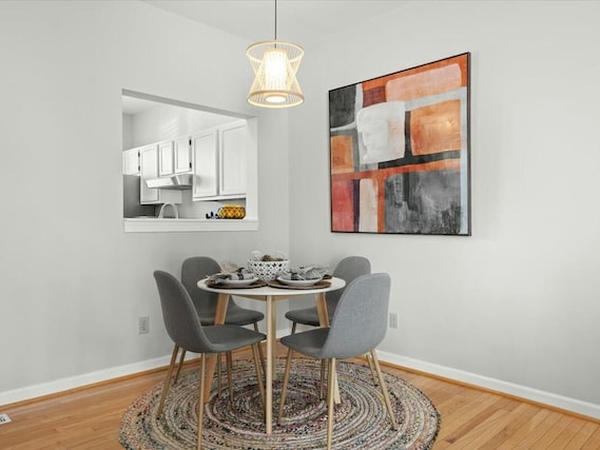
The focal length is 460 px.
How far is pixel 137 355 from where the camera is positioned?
321 cm

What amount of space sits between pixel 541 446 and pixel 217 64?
10.9 feet

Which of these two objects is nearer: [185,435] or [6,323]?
[185,435]

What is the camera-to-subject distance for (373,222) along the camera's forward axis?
3508 millimetres

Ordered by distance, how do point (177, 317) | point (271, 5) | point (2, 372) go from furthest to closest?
1. point (271, 5)
2. point (2, 372)
3. point (177, 317)

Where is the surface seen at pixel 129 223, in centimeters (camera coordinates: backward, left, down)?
(-315, 119, -1)

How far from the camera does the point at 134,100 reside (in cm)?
570

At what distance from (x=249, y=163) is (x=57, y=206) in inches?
67.5

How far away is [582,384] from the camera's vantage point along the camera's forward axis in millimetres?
2544

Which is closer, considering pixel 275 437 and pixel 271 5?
pixel 275 437

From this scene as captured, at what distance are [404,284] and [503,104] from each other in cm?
138

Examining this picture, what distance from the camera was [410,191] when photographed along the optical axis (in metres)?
3.24

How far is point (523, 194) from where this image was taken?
2745 millimetres

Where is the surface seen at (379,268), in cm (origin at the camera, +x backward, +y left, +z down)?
(-354, -61, 33)

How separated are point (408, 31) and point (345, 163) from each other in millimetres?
1060

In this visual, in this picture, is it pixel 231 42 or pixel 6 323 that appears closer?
pixel 6 323

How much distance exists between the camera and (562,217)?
8.51 ft

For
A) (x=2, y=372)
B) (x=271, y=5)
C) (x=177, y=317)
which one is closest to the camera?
(x=177, y=317)

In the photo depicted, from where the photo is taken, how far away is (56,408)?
2573mm

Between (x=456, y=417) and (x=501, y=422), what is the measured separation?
23 cm

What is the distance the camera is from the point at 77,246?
289cm

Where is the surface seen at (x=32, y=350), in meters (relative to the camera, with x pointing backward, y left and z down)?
(-2.70, 1.60, 0.75)

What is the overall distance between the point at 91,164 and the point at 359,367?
230cm
